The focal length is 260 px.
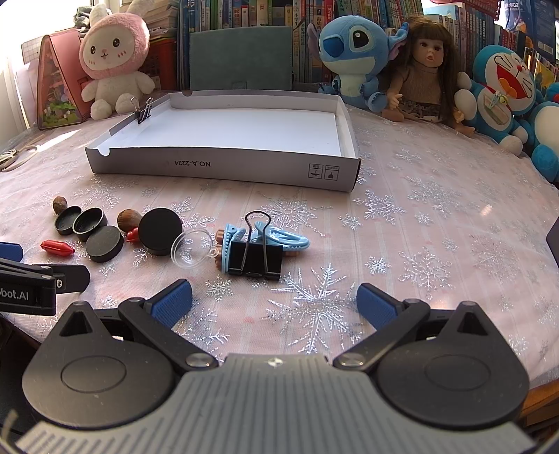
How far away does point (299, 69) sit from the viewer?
1.747 ft

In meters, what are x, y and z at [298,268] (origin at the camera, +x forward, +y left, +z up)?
(0.171, -0.015, -0.030)

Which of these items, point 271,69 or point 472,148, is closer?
point 472,148

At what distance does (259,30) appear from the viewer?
421 mm

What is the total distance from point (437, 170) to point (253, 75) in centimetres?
39.2

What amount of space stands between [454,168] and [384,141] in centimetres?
10.9

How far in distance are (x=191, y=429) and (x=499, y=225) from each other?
31.3 centimetres

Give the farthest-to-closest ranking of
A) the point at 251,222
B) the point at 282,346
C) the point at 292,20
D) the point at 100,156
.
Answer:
the point at 292,20 → the point at 100,156 → the point at 251,222 → the point at 282,346

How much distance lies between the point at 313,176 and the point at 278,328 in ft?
0.462

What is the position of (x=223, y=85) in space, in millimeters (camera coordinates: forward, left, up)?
(482, 111, 287)

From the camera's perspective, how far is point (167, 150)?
0.766ft

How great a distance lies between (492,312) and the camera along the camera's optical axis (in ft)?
0.450

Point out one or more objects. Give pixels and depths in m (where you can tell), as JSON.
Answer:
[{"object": "clear dome", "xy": [191, 247]}, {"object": "black binder clip", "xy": [255, 257], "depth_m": 0.163}, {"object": "blue hair clip", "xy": [280, 239], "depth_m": 0.173}, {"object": "doll", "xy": [428, 73], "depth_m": 0.384}]

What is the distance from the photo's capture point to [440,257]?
17.8 cm

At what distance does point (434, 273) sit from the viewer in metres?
0.167

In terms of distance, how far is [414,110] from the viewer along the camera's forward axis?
1.410ft

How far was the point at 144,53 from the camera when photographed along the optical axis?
40.9 centimetres

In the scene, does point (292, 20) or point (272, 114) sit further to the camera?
point (292, 20)
